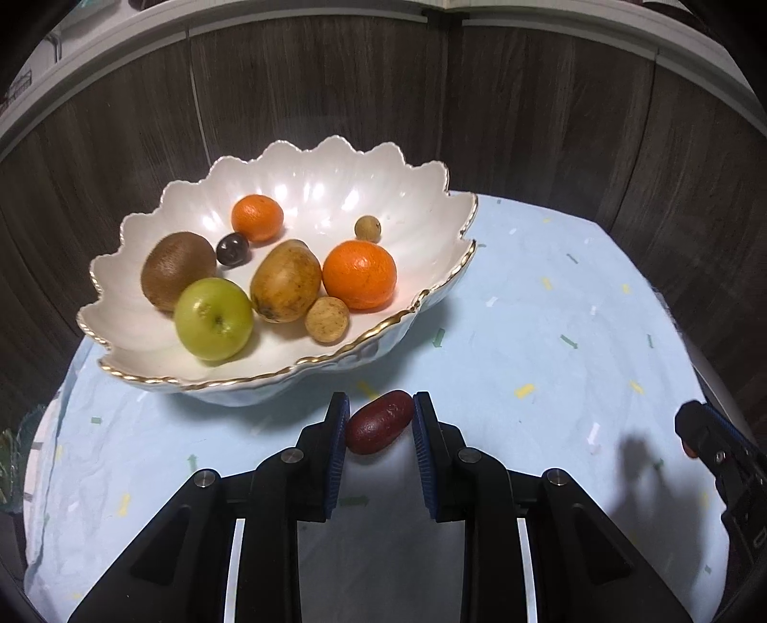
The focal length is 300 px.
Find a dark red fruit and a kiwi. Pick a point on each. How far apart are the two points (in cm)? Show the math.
Dark red fruit: pixel (379, 422), depth ≈ 11.4 cm
Kiwi: pixel (182, 258), depth ≈ 16.2 cm
Gap across the image ≈ 15.7 cm
Depth gap = 16.2 − 11.4 = 4.8 cm
Distance = √(gap across the image² + depth gap²) = √(15.7² + 4.8²) = 16.4 cm
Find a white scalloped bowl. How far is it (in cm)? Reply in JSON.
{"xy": [323, 187], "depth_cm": 26.8}
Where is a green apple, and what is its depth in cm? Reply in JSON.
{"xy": [214, 312], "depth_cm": 13.8}
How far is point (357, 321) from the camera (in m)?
0.175
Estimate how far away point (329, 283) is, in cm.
16.8
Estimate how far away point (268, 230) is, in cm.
22.8
